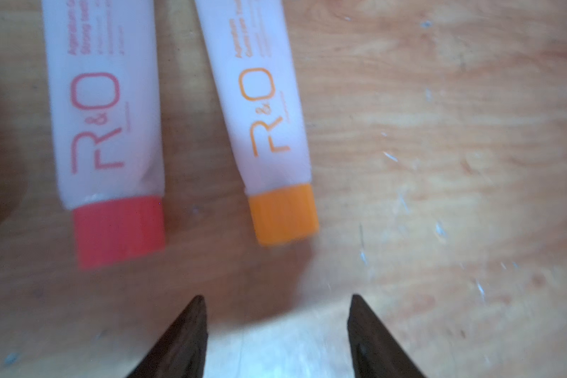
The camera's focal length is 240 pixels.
To get to the red-capped tube at column 104, row 112, must the orange-capped tube at column 263, row 112 move right or left in the picture? -> left
Does moving the gripper forward 4 cm result in the fingertips passing the red-capped tube at column 104, row 112? Yes or no? -> yes
